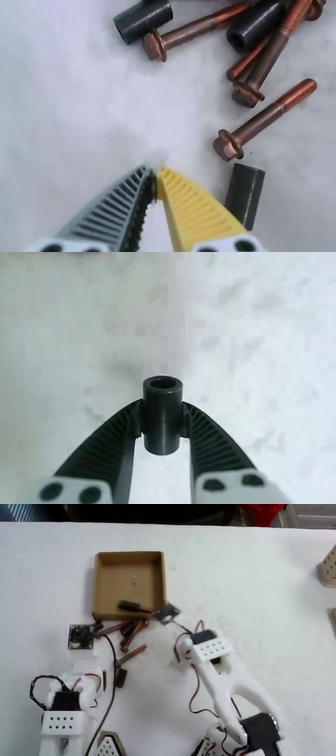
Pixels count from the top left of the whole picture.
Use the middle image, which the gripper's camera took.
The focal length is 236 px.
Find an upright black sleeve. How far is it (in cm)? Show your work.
Position in the image: (163, 420)
Endpoints: (160, 455), (162, 376)
Span in the image = sqrt((162 - 160)^2 + (455 - 376)^2) = 79 px
True span ≈ 4.3 cm
Depth = focal length * true span / span in the image = 236 * 4.3 / 79 = 12.8 cm
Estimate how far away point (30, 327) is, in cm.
14.8
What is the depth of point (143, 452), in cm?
18.3
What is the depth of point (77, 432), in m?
0.172
